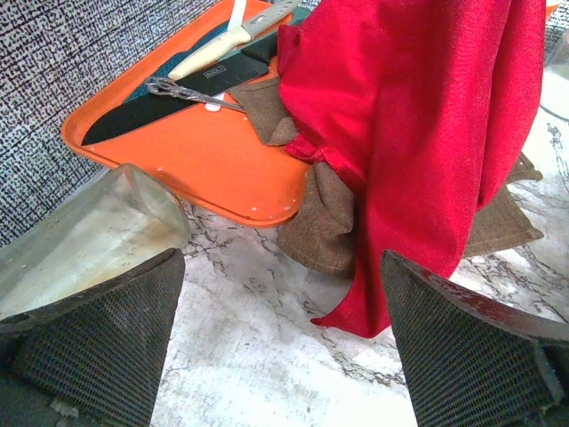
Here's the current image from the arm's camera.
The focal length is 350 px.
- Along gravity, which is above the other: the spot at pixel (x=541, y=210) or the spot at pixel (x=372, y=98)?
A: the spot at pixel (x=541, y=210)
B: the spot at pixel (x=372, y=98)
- B
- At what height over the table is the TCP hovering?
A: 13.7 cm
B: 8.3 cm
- B
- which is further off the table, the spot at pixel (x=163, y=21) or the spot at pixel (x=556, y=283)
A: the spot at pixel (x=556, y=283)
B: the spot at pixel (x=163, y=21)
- B
